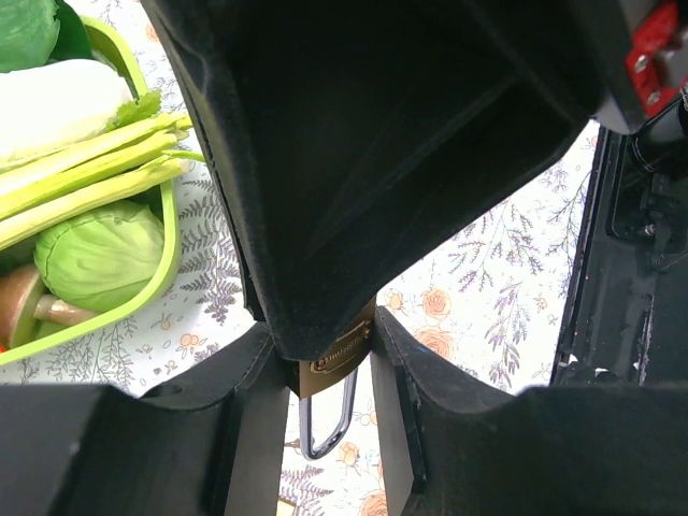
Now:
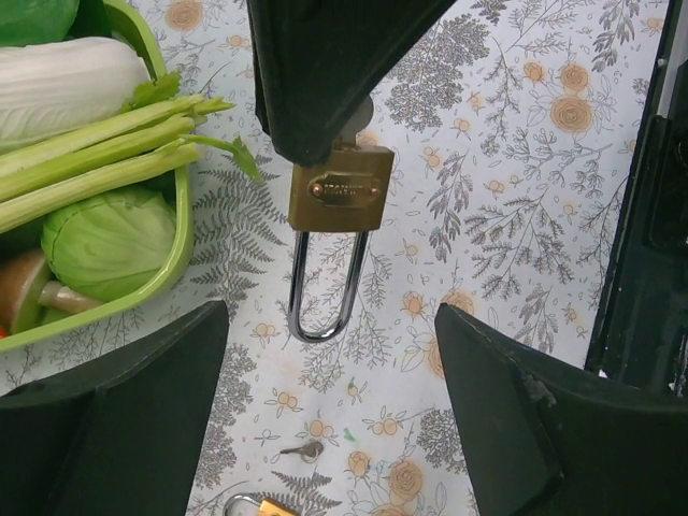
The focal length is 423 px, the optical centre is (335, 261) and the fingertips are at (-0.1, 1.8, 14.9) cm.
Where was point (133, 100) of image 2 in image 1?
[117, 119]
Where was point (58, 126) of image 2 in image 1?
[45, 147]
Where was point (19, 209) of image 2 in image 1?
[13, 228]
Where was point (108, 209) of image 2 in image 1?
[97, 224]
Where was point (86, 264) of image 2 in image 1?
[79, 278]
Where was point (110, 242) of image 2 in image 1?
[101, 256]
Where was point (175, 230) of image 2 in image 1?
[164, 241]
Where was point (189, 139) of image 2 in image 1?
[173, 154]
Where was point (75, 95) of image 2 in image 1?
[61, 117]
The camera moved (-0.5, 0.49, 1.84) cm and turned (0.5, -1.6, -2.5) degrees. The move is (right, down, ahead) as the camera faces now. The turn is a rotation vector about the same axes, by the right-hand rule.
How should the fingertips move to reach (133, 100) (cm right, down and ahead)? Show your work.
In image 1: (117, 119)
Lens distortion: small
Without the rotation = (117, 119) rotated by (-0.5, 1.6, 2.5) degrees = (139, 116)
Disparity in y = 116 - 100 = 16 px
Pixels from centre = 116 - 261 = -145 px
Depth = (focal length * move down - pixels from centre * move ahead) / disparity = (423 * 0.49 - (-145) * 1.84) / 16 = (207.27 - (-266.8)) / 16 = 474.07 / 16 = 29.6 cm
Right of the camera ~ -14.3 cm
Down from the camera ~ -11.4 cm
From the fingertips = (right, down, depth) - fingertips = (-14.3, -11.4, 29.6) - (-0.1, 1.8, 14.9) = (-14.2, -13.2, 14.7) cm
Would closing now pinch that exact spot? no
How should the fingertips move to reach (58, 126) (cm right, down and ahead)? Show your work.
In image 1: (45, 147)
Lens distortion: small
Without the rotation = (45, 147) rotated by (-0.5, 1.6, 2.5) degrees = (68, 141)
Disparity in y = 141 - 126 = 15 px
Pixels from centre = 141 - 261 = -120 px
Depth = (focal length * move down - pixels from centre * move ahead) / disparity = (423 * 0.49 - (-120) * 1.84) / 15 = (207.27 - (-220.8)) / 15 = 428.07 / 15 = 28.5 cm
Right of the camera ~ -18.9 cm
Down from the camera ~ -9.3 cm
From the fingertips = (right, down, depth) - fingertips = (-18.9, -9.3, 28.5) - (-0.1, 1.8, 14.9) = (-18.8, -11.1, 13.6) cm
Would closing now pinch that exact spot? no
